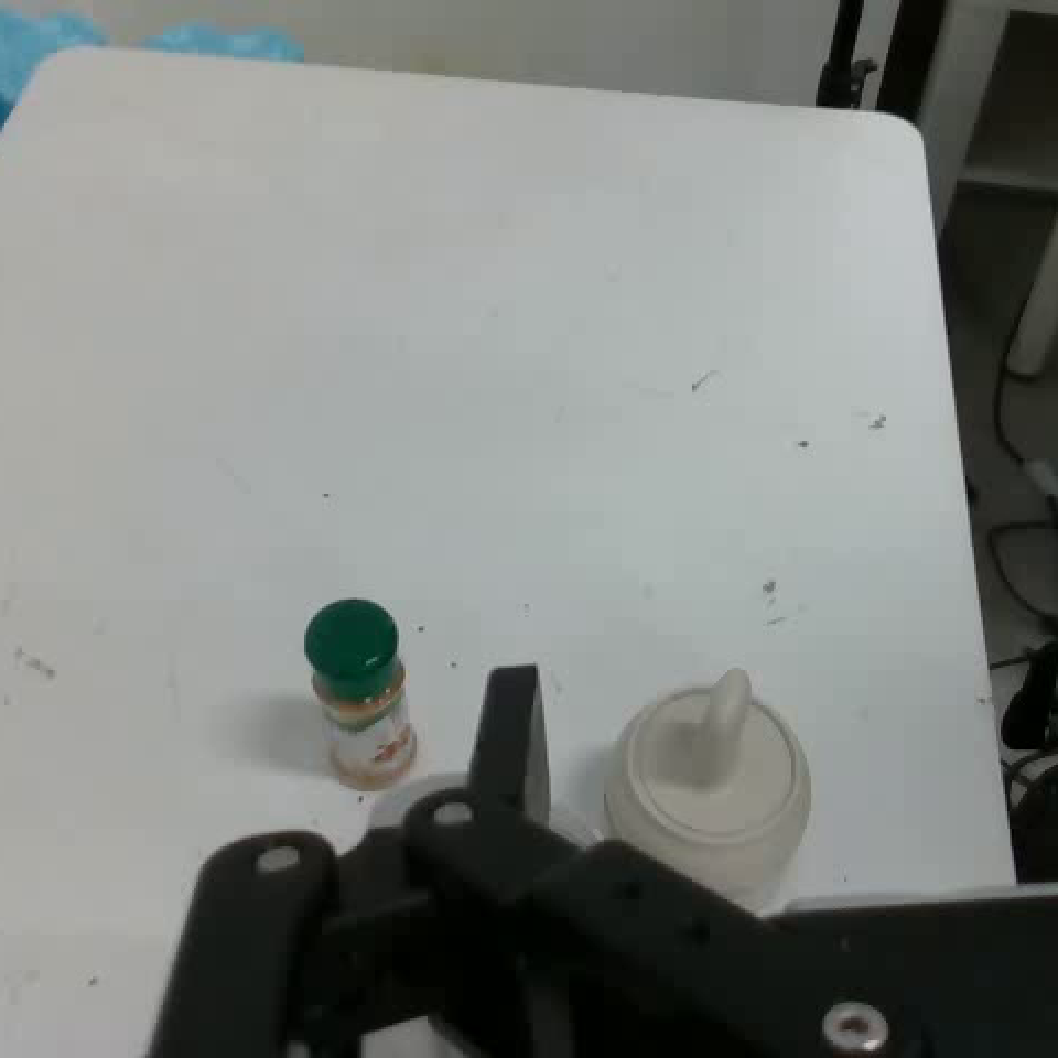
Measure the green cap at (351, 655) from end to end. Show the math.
Actual size ≈ 3.9 cm
Endpoints: (351, 600), (351, 699)
Size in pixels = 699 − 600 = 99 px
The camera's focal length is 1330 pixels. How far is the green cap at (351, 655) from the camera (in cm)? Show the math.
Depth = focal length × actual size / size in pixels = 1330 × 3.9 / 99 = 52.4 cm
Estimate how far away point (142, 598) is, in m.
0.647
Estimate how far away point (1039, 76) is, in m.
1.572
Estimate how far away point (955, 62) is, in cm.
131.7
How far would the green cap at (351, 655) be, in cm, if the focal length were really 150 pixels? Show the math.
Depth = focal length × actual size / size in pixels = 150 × 3.9 / 99 = 5.9 cm
